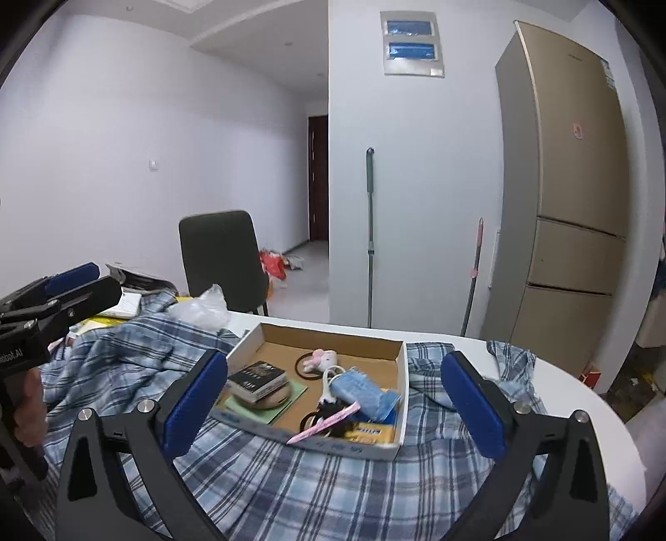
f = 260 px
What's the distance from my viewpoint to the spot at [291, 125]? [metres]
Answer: 3.253 m
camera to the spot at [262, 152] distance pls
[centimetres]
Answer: 271.3 cm
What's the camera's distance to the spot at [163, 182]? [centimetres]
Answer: 153.4 cm
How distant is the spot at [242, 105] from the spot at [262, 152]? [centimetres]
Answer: 65.5 cm
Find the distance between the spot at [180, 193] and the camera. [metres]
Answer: 1.733 m
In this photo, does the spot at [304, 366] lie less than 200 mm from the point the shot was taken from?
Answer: no
